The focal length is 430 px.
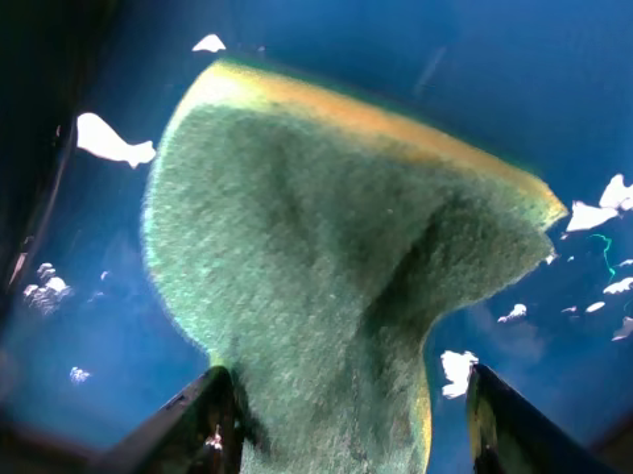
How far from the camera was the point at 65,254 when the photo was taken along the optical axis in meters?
0.10

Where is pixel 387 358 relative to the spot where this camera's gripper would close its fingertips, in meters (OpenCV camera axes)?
(0.009, -0.006, 0.001)

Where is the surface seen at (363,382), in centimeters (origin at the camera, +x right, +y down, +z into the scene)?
(1.1, 3.3, 9.8)

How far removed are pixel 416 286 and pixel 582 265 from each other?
4.9 cm

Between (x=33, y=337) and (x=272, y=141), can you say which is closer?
(x=272, y=141)

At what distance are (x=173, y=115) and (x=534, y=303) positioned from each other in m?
0.10

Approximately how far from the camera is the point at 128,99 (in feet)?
0.28

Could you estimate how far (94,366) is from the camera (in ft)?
0.39

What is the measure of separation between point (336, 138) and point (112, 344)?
0.271ft

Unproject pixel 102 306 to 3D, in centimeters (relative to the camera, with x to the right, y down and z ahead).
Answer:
(-5.3, 1.7, 11.0)

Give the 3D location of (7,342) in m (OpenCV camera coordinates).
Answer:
(-0.078, 0.027, 0.114)

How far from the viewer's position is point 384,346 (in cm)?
9.5

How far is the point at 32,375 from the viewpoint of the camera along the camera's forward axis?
12.0 centimetres

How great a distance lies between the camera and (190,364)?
119mm

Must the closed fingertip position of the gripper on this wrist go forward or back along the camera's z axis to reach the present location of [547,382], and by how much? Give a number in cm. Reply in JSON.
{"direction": "forward", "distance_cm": 2.8}

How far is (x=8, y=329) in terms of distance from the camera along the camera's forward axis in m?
0.11

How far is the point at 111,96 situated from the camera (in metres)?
0.09

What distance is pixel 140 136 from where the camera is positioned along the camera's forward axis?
0.296 feet

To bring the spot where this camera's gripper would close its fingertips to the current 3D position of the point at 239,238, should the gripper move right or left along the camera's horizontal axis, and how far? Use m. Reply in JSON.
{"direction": "left", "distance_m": 0.022}

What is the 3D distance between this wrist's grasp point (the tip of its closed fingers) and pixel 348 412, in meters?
0.009

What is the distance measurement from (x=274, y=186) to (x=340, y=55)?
28 millimetres

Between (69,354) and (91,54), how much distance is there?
0.08 metres

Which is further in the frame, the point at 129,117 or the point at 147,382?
the point at 147,382

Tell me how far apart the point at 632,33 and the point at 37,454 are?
182mm

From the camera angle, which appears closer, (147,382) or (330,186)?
(330,186)
